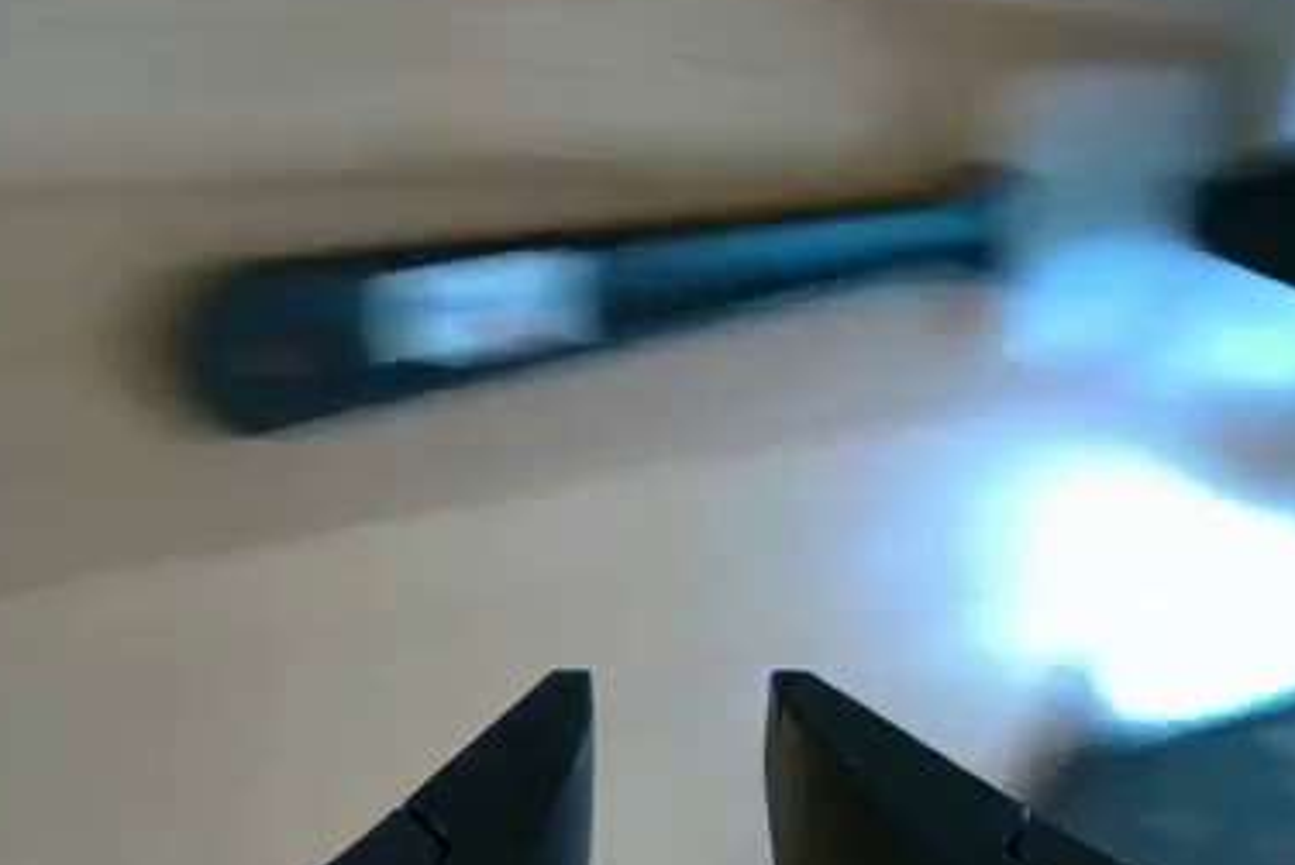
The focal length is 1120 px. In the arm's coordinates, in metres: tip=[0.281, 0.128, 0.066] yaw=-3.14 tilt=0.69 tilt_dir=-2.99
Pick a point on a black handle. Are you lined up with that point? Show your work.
Black handle: at (597, 267)
Going straight down, the gripper lands at: (331, 562)
Offset right in the image ≈ 0.045 m
Offset up in the image ≈ 0.041 m
Image right, in the arm's axes = (cos(yaw), sin(yaw)) = (cos(-3.14), sin(-3.14)) = (-1.000, -0.002)
Image up, in the arm's axes = (-sin(yaw), cos(yaw)) = (0.002, -1.000)
Move = offset right × image right + offset up × image up = 0.045 × (-1.000, -0.002) + 0.041 × (0.002, -1.000) = (-0.045, -0.041) m
Goal = tip + move = (0.281, 0.128) + (-0.045, -0.041) = (0.236, 0.087) m
Distance to move = √((-0.045)² + (-0.041)²) = 0.061 m
Lined up (within 0.02 m)? 0.061 ≥ 0.02, so no
